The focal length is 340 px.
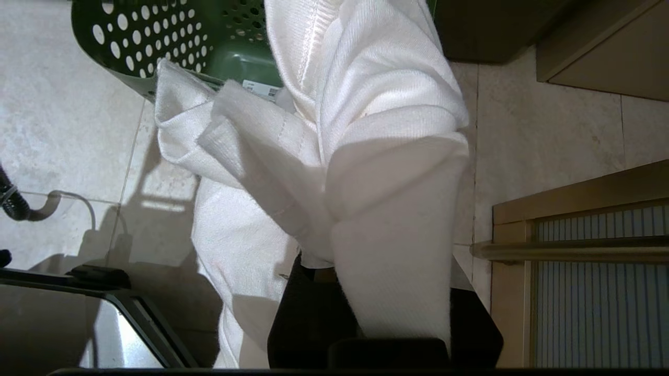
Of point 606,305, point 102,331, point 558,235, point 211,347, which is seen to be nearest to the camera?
point 102,331

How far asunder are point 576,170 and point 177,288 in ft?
2.627

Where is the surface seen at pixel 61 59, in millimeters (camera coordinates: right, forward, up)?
(-521, 639, 245)

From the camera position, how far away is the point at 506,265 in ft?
1.990

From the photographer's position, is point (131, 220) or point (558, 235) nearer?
point (558, 235)

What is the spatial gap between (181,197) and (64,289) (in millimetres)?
280

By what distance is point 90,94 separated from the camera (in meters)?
0.631

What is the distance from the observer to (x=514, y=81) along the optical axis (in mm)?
712

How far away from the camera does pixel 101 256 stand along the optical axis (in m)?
0.578

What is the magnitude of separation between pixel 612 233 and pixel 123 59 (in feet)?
2.083

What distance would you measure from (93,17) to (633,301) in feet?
2.197

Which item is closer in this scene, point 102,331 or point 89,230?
point 102,331

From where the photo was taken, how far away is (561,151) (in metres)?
0.692

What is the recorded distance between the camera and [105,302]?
13.56 inches

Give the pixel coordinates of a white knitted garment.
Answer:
[323,156]

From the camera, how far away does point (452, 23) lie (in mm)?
587

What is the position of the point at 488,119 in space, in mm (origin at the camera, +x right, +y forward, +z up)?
(315, 692, 141)

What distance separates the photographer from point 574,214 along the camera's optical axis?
1.527 feet
